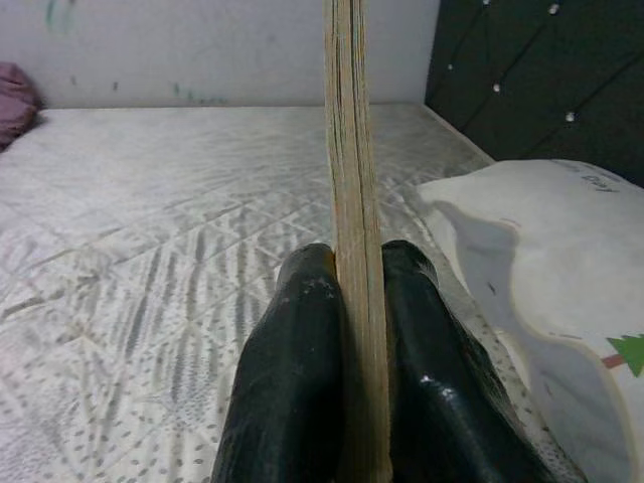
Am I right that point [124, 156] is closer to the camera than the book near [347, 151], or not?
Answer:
No.
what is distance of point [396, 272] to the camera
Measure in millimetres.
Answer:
77 millimetres from the camera.
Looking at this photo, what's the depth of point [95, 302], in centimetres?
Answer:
Estimated at 58.7 centimetres.
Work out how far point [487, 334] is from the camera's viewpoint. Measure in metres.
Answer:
Close to 0.563 metres.
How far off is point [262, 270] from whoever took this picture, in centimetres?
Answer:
I'd estimate 65.6 centimetres.
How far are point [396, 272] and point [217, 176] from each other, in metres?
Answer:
approx 0.894 metres
